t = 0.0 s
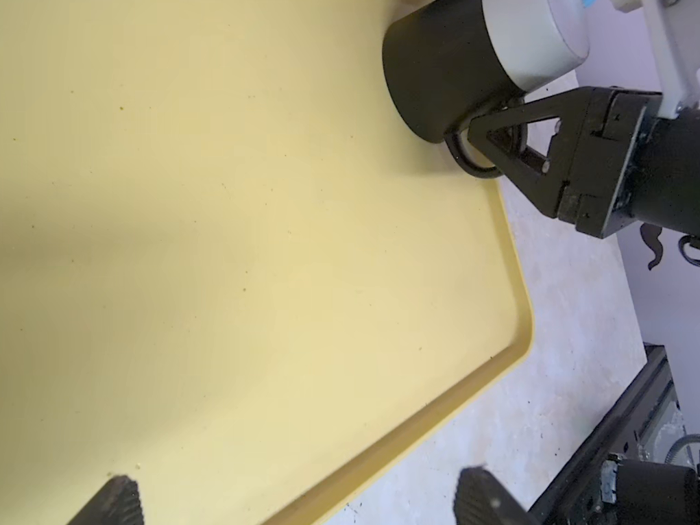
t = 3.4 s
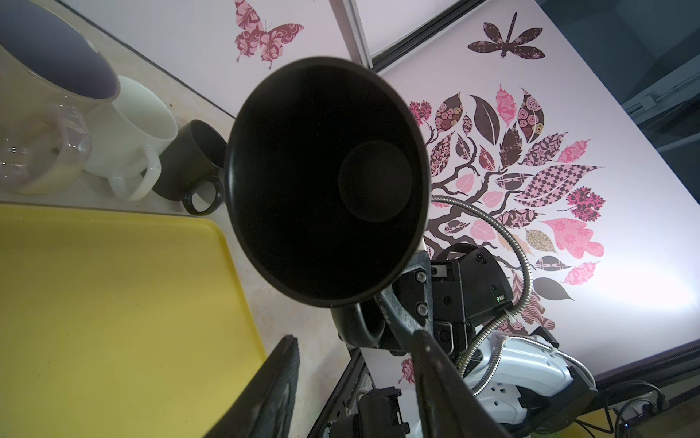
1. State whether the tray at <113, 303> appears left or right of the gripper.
left
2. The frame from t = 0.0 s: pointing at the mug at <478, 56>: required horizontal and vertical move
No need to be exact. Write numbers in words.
right eleven centimetres, up six centimetres
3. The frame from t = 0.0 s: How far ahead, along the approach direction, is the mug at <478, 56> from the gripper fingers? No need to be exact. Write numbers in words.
twenty-three centimetres
